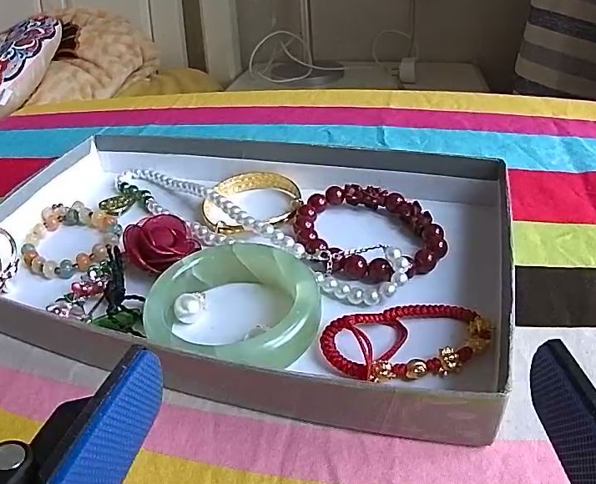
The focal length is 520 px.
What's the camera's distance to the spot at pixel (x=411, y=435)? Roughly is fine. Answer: Roughly 0.17 metres from the viewpoint.
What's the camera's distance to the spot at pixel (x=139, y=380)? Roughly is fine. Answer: Roughly 0.10 metres from the viewpoint.
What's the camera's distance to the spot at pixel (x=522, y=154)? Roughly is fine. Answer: Roughly 0.35 metres from the viewpoint.
